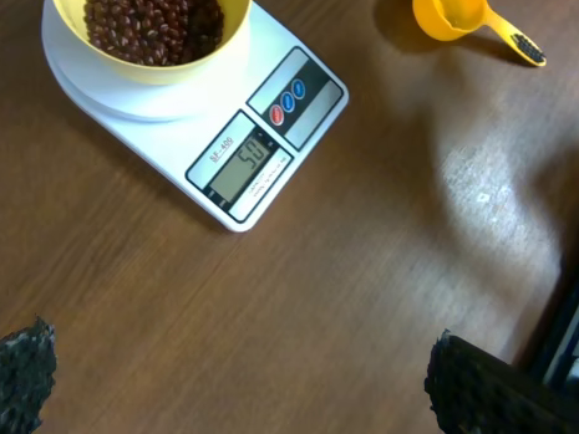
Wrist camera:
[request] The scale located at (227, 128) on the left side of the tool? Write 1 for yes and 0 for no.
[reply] 1
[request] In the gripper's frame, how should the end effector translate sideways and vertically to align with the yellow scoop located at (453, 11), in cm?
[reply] right 18.1 cm; up 7.4 cm
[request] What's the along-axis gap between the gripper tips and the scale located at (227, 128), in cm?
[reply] 22.4 cm
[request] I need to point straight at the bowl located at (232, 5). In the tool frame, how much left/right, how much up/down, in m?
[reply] left 0.011 m; up 0.077 m
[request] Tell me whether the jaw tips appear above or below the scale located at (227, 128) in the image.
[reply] below
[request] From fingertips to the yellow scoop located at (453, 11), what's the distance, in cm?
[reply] 38.0 cm
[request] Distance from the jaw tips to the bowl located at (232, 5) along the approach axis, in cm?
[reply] 23.2 cm
